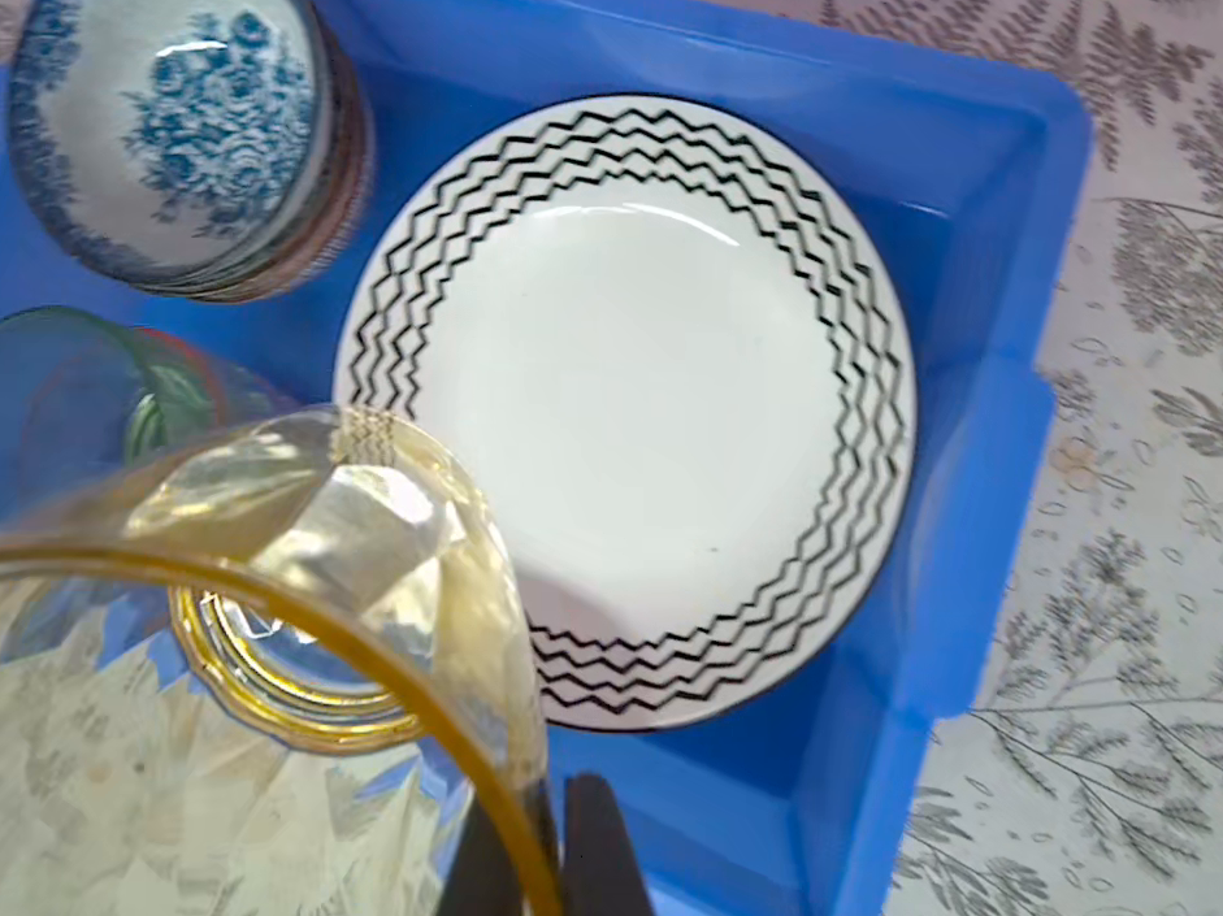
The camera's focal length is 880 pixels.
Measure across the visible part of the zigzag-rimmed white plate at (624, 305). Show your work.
Actual span ≈ 20.2 cm
Edges: (482, 138), (821, 645)
Span in pixels = √((821 - 482)² + (645 - 138)²) = 610 px
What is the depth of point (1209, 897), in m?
0.292
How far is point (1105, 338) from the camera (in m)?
0.321
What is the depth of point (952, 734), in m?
0.315
